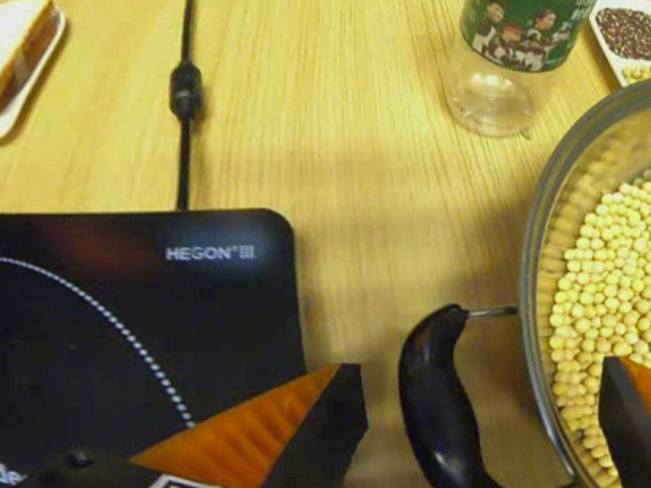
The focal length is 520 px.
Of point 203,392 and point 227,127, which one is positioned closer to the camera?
point 203,392

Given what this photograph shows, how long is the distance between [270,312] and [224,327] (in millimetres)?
18

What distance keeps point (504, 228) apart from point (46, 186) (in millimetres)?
246

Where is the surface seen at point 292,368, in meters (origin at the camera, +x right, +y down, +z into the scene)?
(-0.013, 0.048, 0.168)

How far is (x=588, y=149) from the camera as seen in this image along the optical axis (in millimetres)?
171

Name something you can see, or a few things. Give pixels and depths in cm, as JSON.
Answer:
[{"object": "induction cooktop", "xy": [62, 322], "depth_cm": 17.7}]

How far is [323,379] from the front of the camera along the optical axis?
14.4 centimetres

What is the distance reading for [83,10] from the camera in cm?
32.2

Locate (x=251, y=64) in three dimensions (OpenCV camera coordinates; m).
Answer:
(-0.049, -0.116, 0.282)

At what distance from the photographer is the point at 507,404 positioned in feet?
0.632

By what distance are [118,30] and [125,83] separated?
0.202 feet

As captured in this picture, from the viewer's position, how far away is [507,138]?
24.7 centimetres

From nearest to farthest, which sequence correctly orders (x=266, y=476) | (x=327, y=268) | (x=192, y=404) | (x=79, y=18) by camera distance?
(x=266, y=476), (x=192, y=404), (x=327, y=268), (x=79, y=18)

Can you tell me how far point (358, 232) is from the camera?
23.1cm

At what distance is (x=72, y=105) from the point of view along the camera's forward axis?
0.280m

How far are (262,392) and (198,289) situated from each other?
0.047 meters

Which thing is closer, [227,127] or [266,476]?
[266,476]

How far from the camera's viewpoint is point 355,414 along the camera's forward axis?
14.8cm
